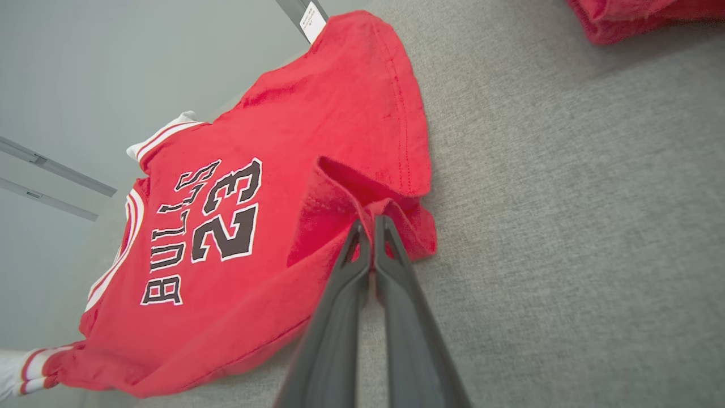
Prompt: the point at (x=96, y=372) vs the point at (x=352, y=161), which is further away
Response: point at (x=96, y=372)

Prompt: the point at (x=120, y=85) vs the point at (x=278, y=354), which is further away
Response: point at (x=120, y=85)

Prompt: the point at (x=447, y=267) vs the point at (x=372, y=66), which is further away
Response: point at (x=372, y=66)

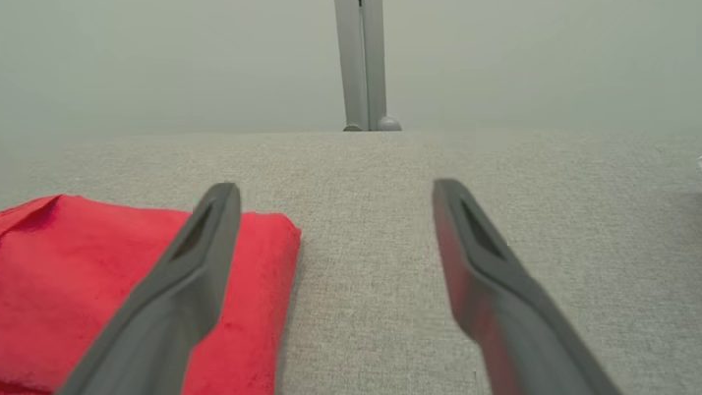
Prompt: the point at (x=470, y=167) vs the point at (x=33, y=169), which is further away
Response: point at (x=33, y=169)

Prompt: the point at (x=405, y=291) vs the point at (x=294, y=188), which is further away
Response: point at (x=294, y=188)

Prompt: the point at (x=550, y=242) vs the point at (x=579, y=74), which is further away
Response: point at (x=579, y=74)

